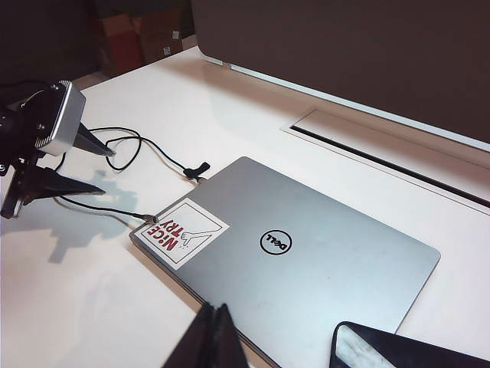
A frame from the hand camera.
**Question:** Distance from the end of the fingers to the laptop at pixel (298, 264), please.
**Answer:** 32.9cm, roughly.

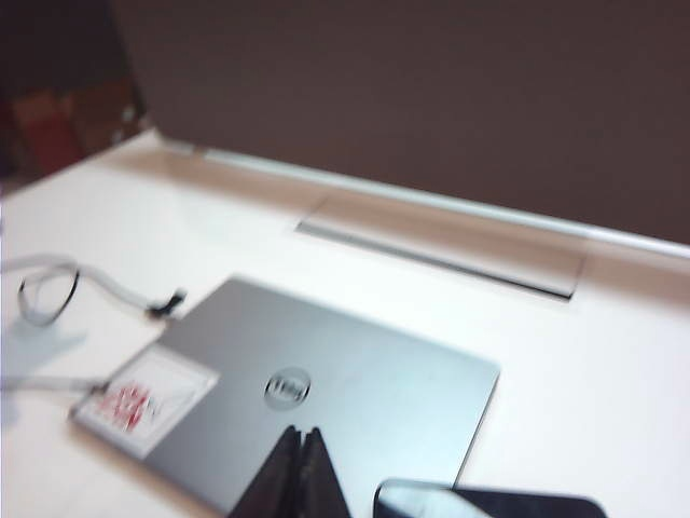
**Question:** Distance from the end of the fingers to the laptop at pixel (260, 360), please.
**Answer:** 39.0cm, roughly.

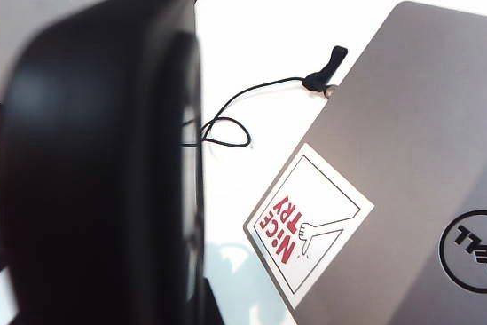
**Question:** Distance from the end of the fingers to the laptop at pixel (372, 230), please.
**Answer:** 18.7cm, roughly.

